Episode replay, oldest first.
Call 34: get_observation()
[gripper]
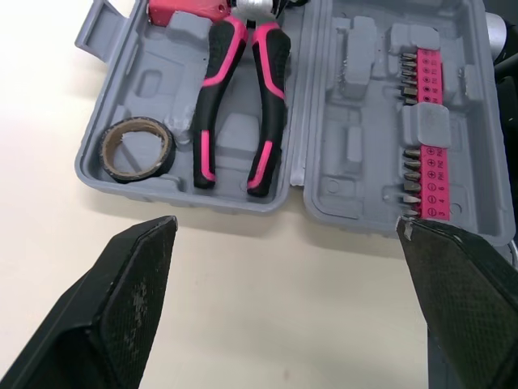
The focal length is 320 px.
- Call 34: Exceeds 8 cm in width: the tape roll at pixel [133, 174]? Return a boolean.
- false
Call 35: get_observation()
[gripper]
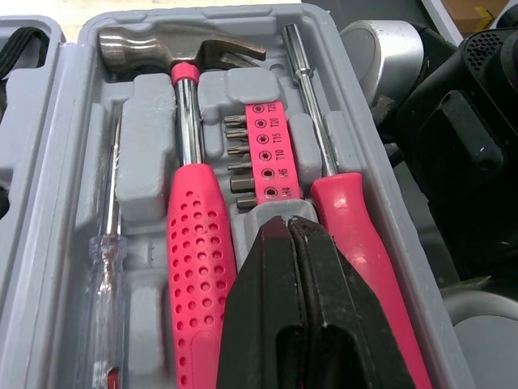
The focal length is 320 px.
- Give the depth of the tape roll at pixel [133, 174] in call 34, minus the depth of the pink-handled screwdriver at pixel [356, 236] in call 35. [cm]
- 7.2 cm
